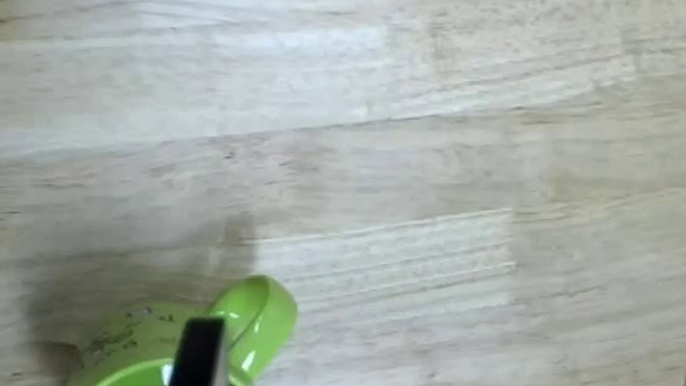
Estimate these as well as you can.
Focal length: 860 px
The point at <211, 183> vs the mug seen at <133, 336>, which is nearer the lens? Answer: the mug seen at <133, 336>
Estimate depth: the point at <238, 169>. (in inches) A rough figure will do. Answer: 16 in
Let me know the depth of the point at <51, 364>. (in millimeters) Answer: 402 mm
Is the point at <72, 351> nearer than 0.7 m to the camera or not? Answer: yes
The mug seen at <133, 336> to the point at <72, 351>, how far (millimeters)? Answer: 71 mm
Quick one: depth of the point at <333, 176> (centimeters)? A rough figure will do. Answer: 43 cm
